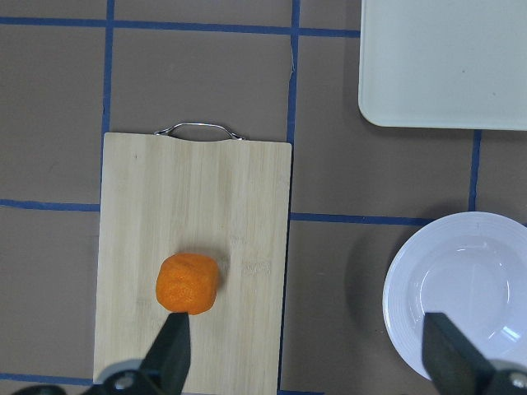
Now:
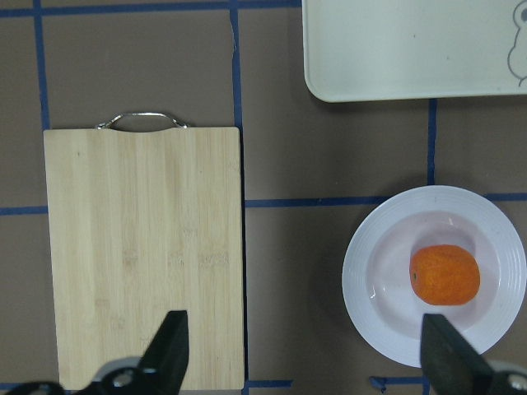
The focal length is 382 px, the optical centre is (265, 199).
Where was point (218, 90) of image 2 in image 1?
[274, 107]
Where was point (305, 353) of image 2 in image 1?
[338, 367]
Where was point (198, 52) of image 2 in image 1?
[258, 69]
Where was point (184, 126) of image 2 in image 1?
[240, 138]
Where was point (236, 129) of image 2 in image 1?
[289, 145]
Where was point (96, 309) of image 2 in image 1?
[138, 309]
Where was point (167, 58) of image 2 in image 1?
[228, 73]
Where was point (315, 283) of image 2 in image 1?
[353, 299]
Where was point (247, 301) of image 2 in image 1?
[285, 312]
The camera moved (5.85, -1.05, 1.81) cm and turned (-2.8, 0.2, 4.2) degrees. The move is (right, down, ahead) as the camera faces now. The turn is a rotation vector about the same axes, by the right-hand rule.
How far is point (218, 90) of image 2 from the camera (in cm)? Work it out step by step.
Match in image 1: (274, 107)
Lens distortion: small
Without the rotation = (274, 107) rotated by (2.8, -0.2, -4.2) degrees = (265, 87)
Shift in x = 265 - 218 = 47 px
Pixels from centre = 265 - 265 = 0 px
Depth = (focal length · move right - pixels from centre · move ahead) / shift = (382 · 5.85 - 0 · 1.81) / 47 = (2234.7 - 0) / 47 = 2234.7 / 47 = 47.5 cm
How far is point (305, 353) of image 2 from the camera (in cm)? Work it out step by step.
Match in image 1: (338, 367)
Lens distortion: small
Without the rotation = (338, 367) rotated by (2.8, -0.2, -4.2) degrees = (346, 340)
Shift in x = 346 - 305 = 41 px
Pixels from centre = 346 - 265 = 81 px
Depth = (focal length · move right - pixels from centre · move ahead) / shift = (382 · 5.85 - 81 · 1.81) / 41 = (2234.7 - 146.61) / 41 = 2088.09 / 41 = 50.9 cm
